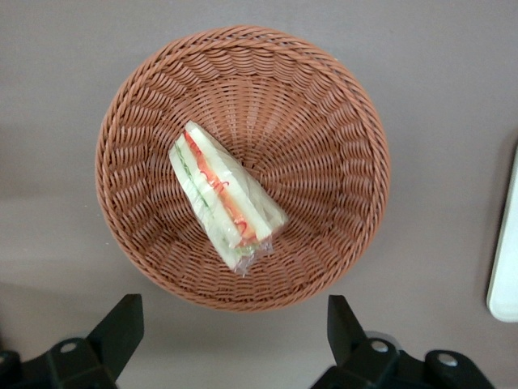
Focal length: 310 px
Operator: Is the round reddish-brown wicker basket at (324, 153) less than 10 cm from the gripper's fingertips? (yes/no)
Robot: No.
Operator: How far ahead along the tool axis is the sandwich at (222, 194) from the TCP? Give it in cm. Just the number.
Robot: 11.6
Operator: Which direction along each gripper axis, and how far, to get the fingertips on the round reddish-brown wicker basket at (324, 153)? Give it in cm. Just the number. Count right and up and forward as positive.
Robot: (8.2, 7.1, 19.4)
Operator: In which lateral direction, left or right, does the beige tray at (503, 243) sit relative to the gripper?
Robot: right
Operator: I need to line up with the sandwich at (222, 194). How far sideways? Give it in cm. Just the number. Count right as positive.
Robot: -2.0
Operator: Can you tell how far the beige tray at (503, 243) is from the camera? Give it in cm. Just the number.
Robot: 39.0
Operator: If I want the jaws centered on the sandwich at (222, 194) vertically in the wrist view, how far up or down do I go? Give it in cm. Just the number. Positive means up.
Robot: 3.7
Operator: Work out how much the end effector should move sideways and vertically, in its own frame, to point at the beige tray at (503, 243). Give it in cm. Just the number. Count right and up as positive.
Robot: (31.7, -4.1)
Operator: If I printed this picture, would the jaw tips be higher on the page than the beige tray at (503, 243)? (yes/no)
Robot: No.
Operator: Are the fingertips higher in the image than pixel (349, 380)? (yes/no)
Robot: Yes.
